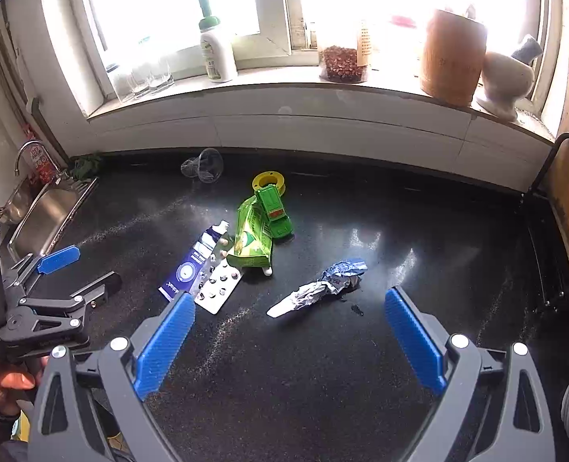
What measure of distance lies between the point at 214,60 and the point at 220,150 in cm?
18.6

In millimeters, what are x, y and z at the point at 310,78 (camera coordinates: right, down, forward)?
(39, -237, 325)

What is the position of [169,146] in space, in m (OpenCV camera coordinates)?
(-0.273, -0.196, 0.507)

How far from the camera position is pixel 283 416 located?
0.23 meters

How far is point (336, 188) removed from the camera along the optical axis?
1.386 ft

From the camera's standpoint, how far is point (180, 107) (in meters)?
0.41

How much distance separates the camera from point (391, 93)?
0.948ft

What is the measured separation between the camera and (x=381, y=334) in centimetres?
27.1

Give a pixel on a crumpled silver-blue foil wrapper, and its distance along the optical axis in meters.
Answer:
(321,287), 0.289 meters

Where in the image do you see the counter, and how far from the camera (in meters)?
[449,211], 0.363 meters

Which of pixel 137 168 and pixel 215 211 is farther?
pixel 137 168

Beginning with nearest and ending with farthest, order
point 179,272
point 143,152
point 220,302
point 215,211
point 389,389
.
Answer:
point 389,389, point 220,302, point 179,272, point 215,211, point 143,152

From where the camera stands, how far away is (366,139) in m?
0.37

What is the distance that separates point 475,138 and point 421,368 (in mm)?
391

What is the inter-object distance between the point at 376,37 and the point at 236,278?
457mm

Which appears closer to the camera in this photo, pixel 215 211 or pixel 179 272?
pixel 179 272

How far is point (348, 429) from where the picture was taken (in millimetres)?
206

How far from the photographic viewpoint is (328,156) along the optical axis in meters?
0.41

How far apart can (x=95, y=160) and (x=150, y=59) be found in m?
0.39
